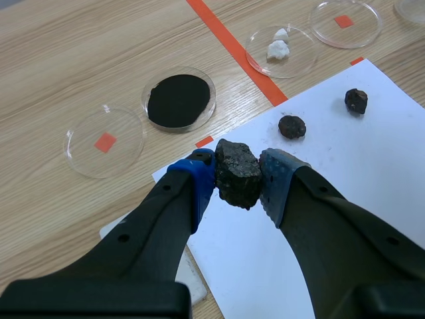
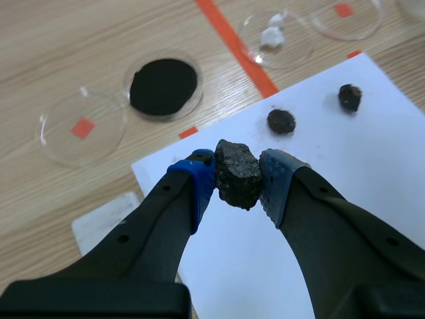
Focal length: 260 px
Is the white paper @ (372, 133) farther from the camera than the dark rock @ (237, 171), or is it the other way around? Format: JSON {"answer": "white paper"}
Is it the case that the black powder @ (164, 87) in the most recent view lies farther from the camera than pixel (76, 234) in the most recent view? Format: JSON {"answer": true}
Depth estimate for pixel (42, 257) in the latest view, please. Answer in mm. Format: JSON {"answer_mm": 237}
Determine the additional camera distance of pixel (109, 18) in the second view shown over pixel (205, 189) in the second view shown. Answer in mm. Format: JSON {"answer_mm": 215}
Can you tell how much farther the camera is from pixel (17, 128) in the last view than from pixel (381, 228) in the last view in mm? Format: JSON {"answer_mm": 210}
